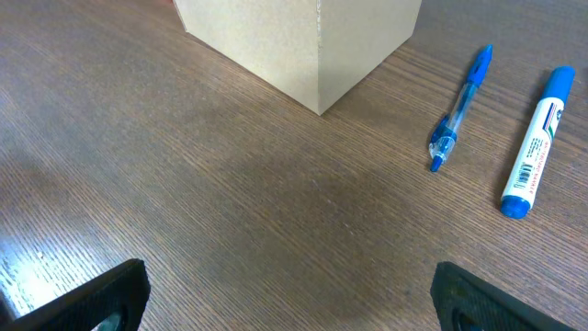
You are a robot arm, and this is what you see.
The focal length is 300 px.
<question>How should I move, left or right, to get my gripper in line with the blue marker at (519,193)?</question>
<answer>right</answer>
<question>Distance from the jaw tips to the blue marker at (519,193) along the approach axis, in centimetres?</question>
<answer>8.4</answer>
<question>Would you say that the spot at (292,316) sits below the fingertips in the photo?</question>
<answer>yes</answer>
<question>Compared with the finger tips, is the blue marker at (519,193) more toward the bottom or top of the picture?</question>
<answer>top</answer>
